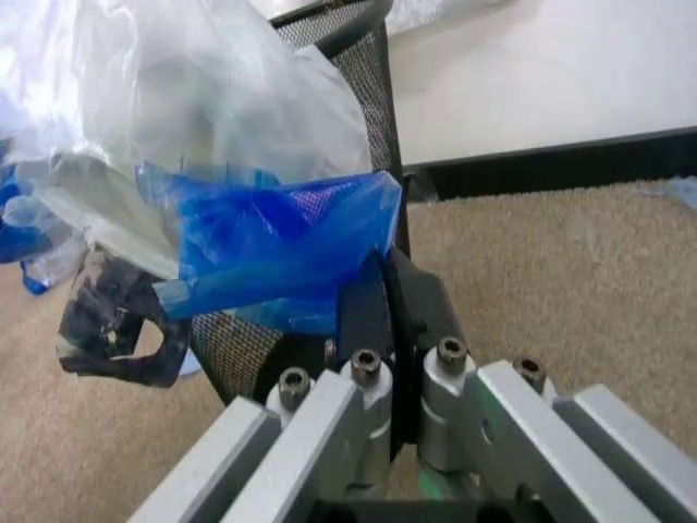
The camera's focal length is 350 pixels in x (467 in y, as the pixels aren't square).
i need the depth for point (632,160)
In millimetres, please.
It's roughly 438 mm from the lens.
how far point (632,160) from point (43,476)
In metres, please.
That's roughly 0.795 m.
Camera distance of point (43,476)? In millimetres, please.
437 mm.
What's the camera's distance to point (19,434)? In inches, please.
Roughly 19.8 in.
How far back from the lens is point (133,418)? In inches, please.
About 18.0 in from the camera.
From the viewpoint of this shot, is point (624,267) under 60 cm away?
Yes.
